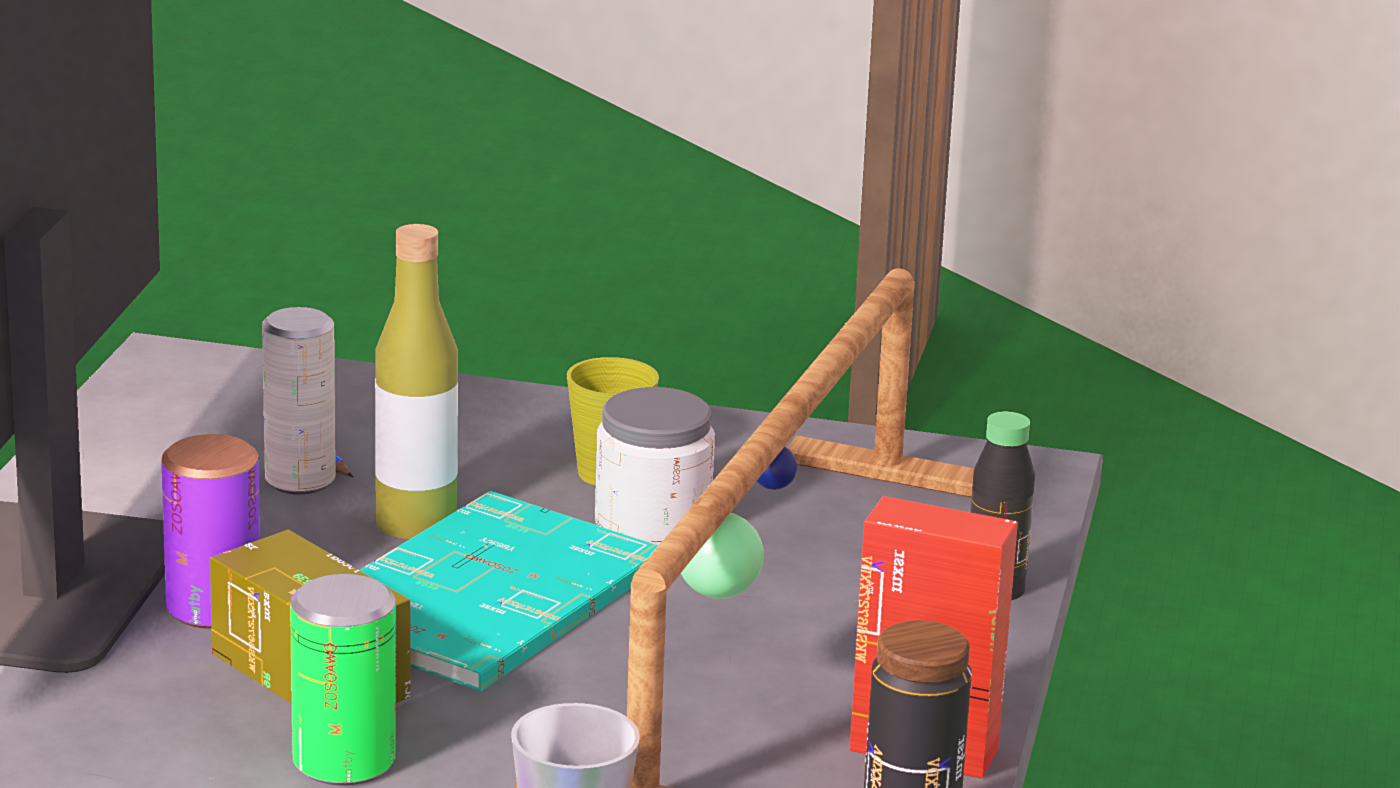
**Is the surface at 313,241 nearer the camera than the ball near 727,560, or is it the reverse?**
The ball near 727,560.

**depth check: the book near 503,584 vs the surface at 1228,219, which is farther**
The surface at 1228,219.

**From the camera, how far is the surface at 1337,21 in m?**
4.46 m.

